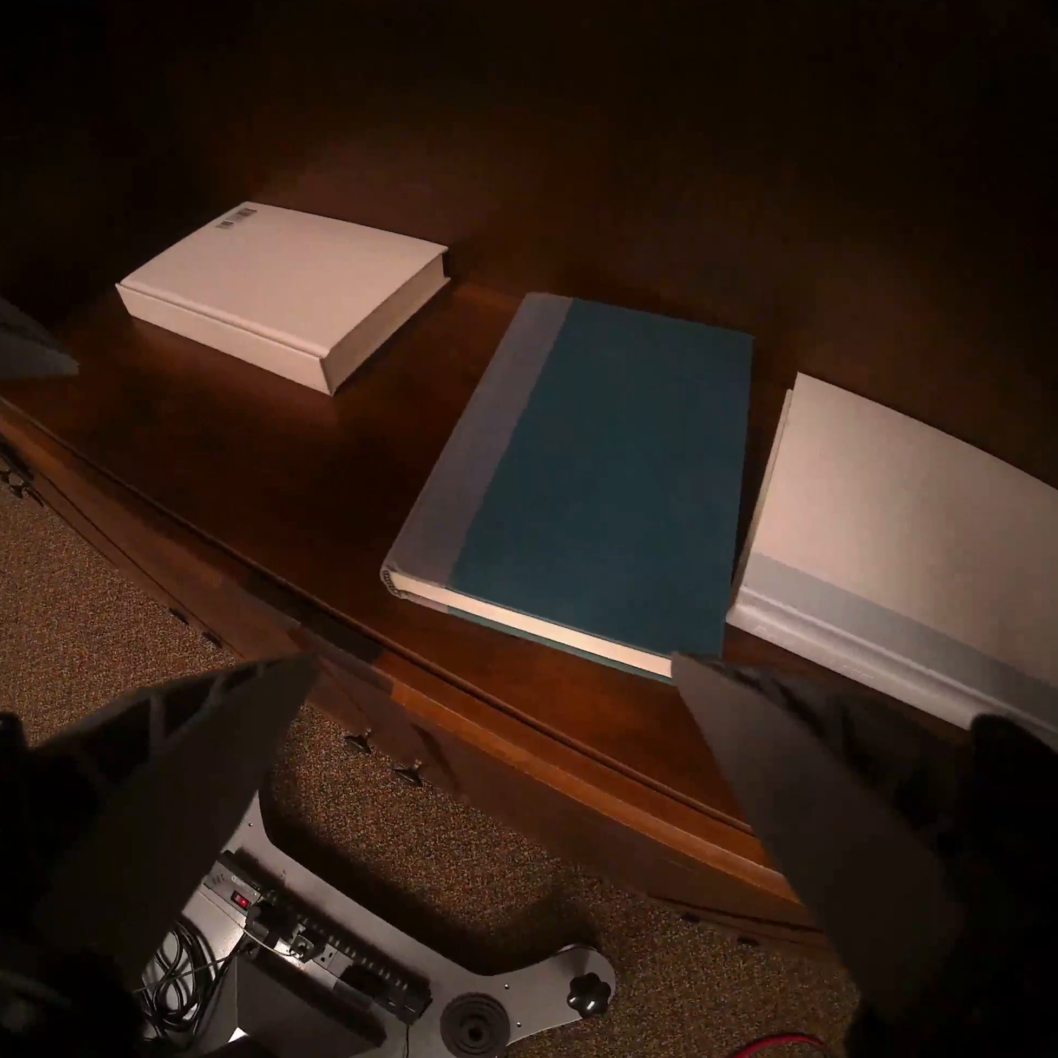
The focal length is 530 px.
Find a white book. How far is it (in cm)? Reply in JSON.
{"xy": [300, 295], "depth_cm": 37.2}
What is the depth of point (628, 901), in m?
0.799
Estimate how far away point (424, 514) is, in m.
0.267
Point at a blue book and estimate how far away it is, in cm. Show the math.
Location: (573, 519)
Opposite edges: (443, 451), (738, 512)
Apparent size = sqrt((738 - 443)^2 + (512 - 451)^2) = 301 px
Real size ≈ 15.9 cm
Depth = focal length * real size / apparent size = 530 * 15.9 / 301 = 28.0 cm
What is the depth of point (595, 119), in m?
0.286
